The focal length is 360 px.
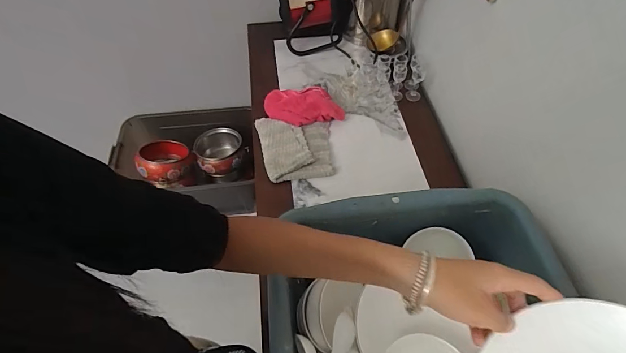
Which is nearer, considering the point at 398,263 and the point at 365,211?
the point at 398,263

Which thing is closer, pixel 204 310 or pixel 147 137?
pixel 204 310

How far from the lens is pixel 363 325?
718 millimetres

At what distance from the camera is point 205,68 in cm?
123.1

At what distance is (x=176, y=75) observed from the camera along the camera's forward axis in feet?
4.081

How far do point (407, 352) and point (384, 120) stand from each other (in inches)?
21.41

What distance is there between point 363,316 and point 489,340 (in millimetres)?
426

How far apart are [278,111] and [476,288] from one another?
0.601 metres

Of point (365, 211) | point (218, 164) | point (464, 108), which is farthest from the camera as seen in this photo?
point (218, 164)

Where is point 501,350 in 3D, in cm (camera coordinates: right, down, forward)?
(16.8, 15.5, 31.7)

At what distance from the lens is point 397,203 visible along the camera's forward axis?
52.8 centimetres

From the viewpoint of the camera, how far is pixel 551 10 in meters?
0.653

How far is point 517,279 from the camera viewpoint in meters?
0.308

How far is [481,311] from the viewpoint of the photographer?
0.946ft

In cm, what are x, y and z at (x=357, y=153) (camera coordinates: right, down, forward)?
(10.0, -5.2, 80.1)

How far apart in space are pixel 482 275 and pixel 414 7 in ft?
2.495

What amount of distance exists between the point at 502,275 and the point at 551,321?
0.199ft

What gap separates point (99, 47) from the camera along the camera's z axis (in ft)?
3.840

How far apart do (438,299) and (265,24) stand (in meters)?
0.979

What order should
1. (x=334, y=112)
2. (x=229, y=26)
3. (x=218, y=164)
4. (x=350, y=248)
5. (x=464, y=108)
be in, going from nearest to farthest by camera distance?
(x=350, y=248)
(x=334, y=112)
(x=464, y=108)
(x=229, y=26)
(x=218, y=164)

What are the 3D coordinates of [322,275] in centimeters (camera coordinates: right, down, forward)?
(1.0, 10.1, 36.3)

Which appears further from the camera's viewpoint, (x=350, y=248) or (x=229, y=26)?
(x=229, y=26)

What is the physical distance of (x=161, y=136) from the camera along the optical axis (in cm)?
134.1
